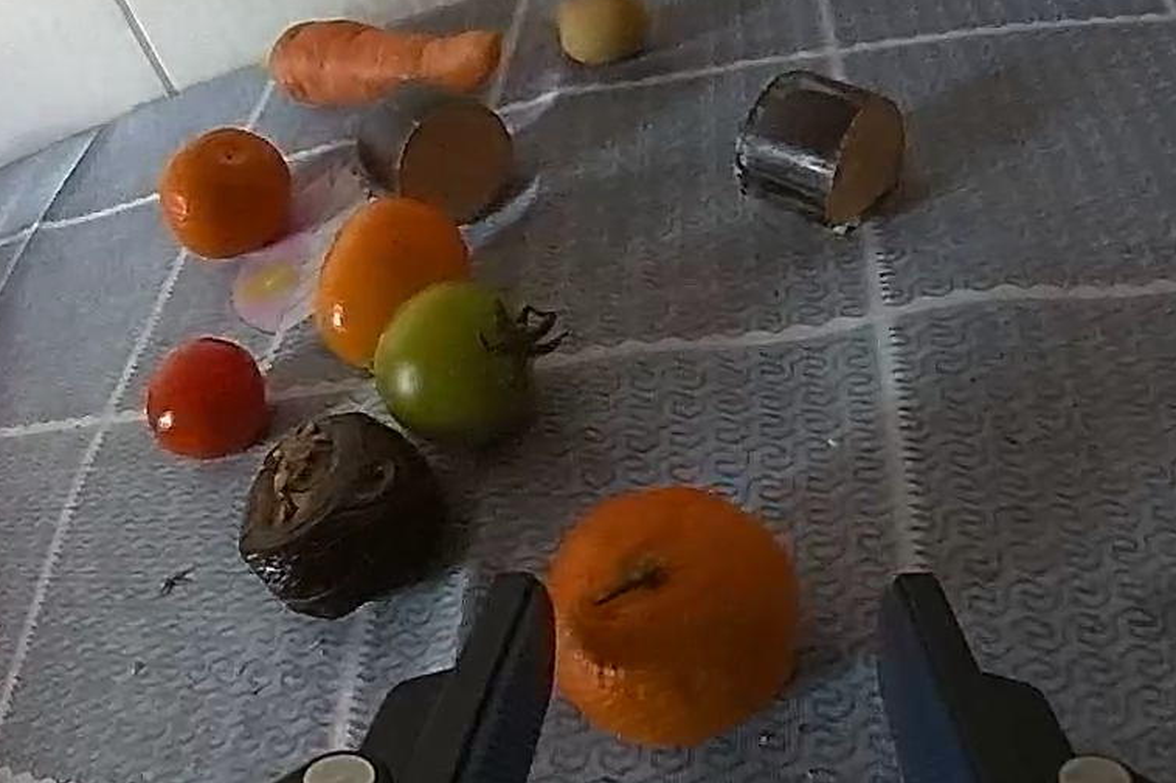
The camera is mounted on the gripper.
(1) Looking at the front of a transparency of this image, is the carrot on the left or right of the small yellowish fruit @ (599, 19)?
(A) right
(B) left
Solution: B
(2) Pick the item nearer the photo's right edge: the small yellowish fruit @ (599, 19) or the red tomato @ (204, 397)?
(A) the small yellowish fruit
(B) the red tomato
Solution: A
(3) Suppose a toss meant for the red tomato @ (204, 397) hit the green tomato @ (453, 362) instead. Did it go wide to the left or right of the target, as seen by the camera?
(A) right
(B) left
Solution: A
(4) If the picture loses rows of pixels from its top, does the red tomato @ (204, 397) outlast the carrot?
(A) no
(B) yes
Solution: B
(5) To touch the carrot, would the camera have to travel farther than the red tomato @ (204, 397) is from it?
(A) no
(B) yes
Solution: B
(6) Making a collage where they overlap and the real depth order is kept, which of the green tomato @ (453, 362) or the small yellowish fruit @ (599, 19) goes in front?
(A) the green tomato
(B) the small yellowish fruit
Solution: A
